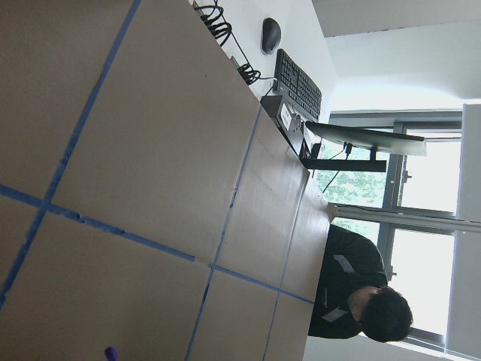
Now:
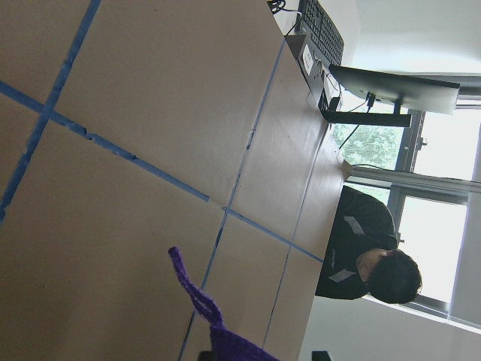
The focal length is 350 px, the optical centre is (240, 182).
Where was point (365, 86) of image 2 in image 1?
[341, 137]
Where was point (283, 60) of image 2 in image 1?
[261, 123]
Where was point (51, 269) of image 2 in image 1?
[47, 344]
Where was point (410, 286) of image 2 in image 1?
[402, 324]
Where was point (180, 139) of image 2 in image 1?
[165, 209]
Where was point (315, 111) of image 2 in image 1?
[295, 163]
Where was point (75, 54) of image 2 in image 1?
[69, 152]
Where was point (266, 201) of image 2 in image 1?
[251, 253]
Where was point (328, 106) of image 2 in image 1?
[310, 153]
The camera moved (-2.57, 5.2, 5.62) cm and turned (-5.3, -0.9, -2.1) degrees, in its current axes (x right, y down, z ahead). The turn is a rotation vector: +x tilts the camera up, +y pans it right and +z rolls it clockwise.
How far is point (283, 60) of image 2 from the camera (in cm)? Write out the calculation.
Match in image 1: (261, 123)
Lens distortion: small
Corrected for the turn = (261, 123) rotated by (5.3, 0.9, 2.1) degrees = (270, 90)
Disparity in y = 90 - 60 = 30 px
Pixels from centre = 90 - 182 = -92 px
Depth = (focal length * move down - pixels from centre * move ahead) / disparity = (350 * 5.2 - (-92) * 5.62) / 30 = (1820 - (-517.04)) / 30 = 2337.04 / 30 = 77.9 cm
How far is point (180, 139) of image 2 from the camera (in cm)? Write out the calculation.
Match in image 1: (165, 209)
Lens distortion: small
Corrected for the turn = (165, 209) rotated by (5.3, 0.9, 2.1) degrees = (171, 174)
Disparity in y = 174 - 139 = 35 px
Pixels from centre = 174 - 182 = -8 px
Depth = (focal length * move down - pixels from centre * move ahead) / disparity = (350 * 5.2 - (-8) * 5.62) / 35 = (1820 - (-44.96)) / 35 = 1864.96 / 35 = 53.3 cm
